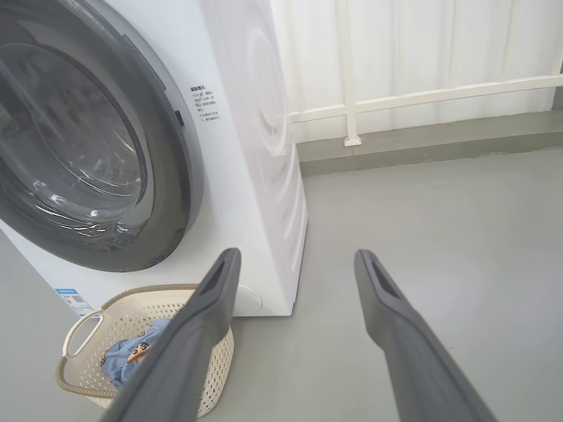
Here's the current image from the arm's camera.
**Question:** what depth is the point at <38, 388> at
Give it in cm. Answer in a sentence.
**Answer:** The camera is separated from the point at <38, 388> by 63.0 cm.

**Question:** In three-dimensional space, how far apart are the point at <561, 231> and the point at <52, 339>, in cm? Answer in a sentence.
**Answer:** distance from the point at <561, 231> to the point at <52, 339> is roughly 139.0 cm

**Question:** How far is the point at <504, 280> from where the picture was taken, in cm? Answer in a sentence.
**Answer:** The distance from the camera to the point at <504, 280> is 61.9 cm.

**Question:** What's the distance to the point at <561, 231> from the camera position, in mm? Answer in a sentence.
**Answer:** The range from the camera to the point at <561, 231> is 705 mm.

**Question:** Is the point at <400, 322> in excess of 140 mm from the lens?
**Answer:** Nope.

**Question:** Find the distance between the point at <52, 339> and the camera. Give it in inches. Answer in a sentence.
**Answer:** From where the picture was taken, the point at <52, 339> is about 30.0 in away.

